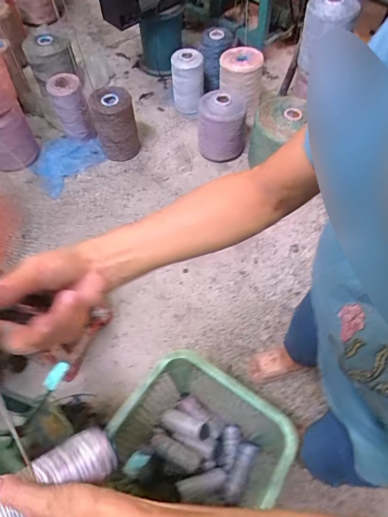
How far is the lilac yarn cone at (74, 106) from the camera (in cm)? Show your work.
Edges: (59, 73), (81, 140)
Actual size ≈ 32.6 cm
Size in pixels = √((81 − 59)² + (140 − 73)²) = 71 px
Focal length ≈ 360 px
Distance from the camera = focal length × actual size ÷ size in pixels = 360 × 32.6 ÷ 71 = 165.3 cm
